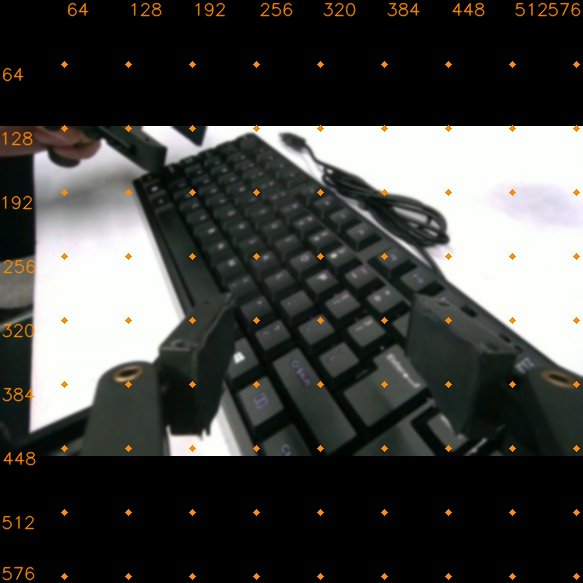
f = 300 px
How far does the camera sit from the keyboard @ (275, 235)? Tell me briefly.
It's roughly 7.6 inches from the lens.
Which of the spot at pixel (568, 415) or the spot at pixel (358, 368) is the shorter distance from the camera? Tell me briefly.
The spot at pixel (568, 415), it seems.
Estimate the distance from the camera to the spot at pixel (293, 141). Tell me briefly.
Depth: 12.0 inches.
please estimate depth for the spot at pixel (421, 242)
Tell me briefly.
I'd say 7.7 inches.
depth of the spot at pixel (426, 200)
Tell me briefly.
Its depth is about 9.1 inches.
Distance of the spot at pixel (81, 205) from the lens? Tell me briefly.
Looks like 11.3 inches.
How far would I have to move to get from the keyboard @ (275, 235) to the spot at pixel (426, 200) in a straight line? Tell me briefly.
Somewhere around 5.0 inches.
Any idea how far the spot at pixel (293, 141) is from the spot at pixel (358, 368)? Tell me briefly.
It's about 10.1 inches.
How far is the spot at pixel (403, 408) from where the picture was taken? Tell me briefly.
4.7 inches or so.
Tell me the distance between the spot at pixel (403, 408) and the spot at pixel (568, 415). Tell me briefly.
I get 2.9 inches.
